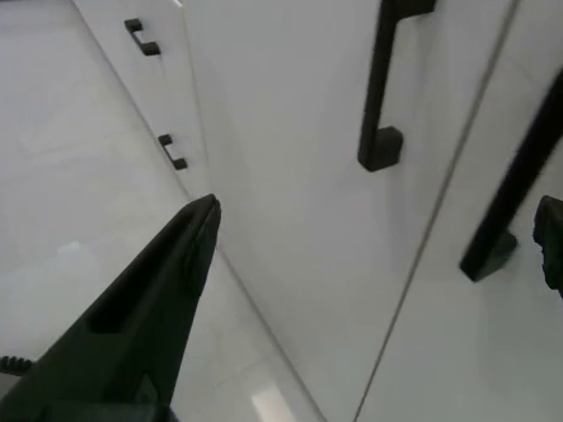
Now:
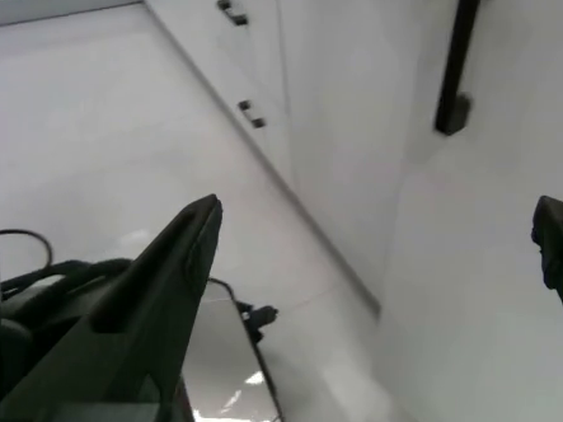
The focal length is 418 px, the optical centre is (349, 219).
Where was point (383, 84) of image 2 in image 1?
[304, 175]
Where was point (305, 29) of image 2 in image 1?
[217, 78]
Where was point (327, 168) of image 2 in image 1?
[252, 234]
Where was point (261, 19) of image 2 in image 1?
[173, 51]
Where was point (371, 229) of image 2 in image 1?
[300, 317]
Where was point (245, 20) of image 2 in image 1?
[157, 50]
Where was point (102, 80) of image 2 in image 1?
[7, 86]
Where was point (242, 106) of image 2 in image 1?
[162, 140]
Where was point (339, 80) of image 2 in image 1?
[257, 149]
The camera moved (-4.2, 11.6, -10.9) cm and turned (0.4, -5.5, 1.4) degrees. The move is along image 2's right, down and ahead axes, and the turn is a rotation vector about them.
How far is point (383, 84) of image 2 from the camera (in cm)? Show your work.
In image 1: (304, 175)
Lens distortion: small
Without the rotation = (304, 175) rotated by (-0.4, 5.5, -1.4) degrees = (343, 179)
Parallax in y = 179 - 84 = 95 px
Pixels from centre = 179 - 219 = -40 px
Depth = (focal length * move down - pixels from centre * move ahead) / parallax = (418 * 11.6 - (-40) * (-10.9)) / 95 = (4848.8 - 436) / 95 = 4412.8 / 95 = 46.5 cm
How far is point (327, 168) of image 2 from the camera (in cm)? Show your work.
In image 1: (252, 234)
Lens distortion: small
Without the rotation = (252, 234) rotated by (-0.4, 5.5, -1.4) degrees = (294, 238)
Parallax in y = 238 - 168 = 70 px
Pixels from centre = 238 - 219 = 19 px
Depth = (focal length * move down - pixels from centre * move ahead) / parallax = (418 * 11.6 - 19 * (-10.9)) / 70 = (4848.8 - (-207.1)) / 70 = 5055.9 / 70 = 72.2 cm
